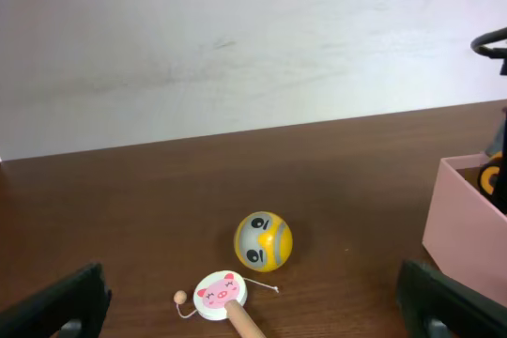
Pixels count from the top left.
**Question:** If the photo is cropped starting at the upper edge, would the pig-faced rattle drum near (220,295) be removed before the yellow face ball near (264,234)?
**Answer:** no

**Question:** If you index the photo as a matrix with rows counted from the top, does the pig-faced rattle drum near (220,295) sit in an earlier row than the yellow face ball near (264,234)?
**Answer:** no

